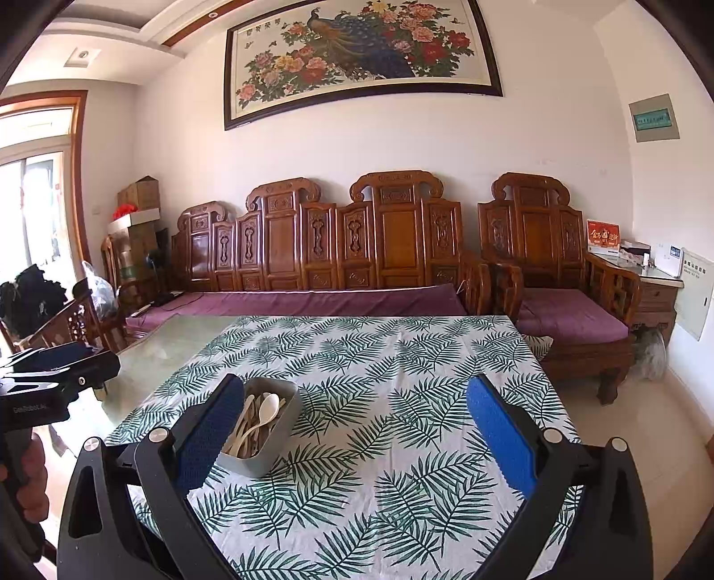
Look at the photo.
1. What depth does the camera see the spot at column 320, row 179 at? I need it in feet. No need to be exact. Answer in JSON.
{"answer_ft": 5}
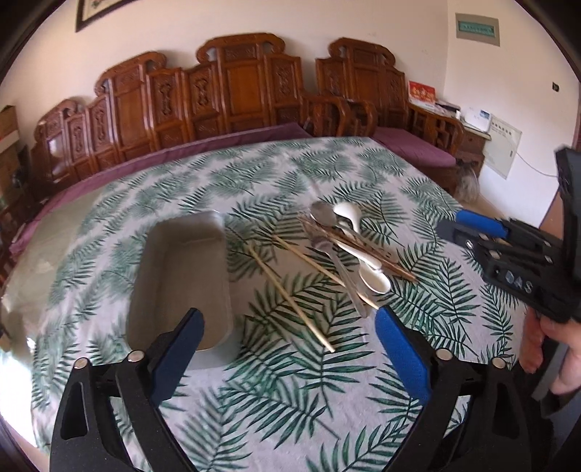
2. What depth does the camera see the spot at column 296, row 92 at? I need it in feet. No need to be exact. Answer in JSON.
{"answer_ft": 4}
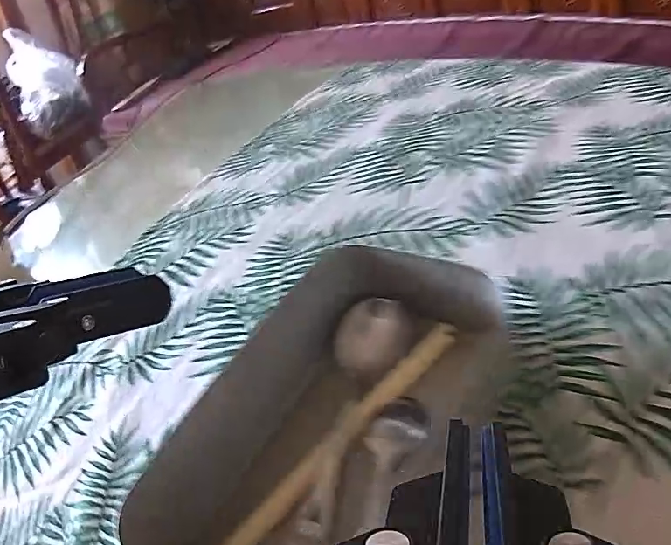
3. What depth does the camera see the spot at column 248, row 199 at? I need it in feet. No need to be exact. Answer in JSON.
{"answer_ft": 2}
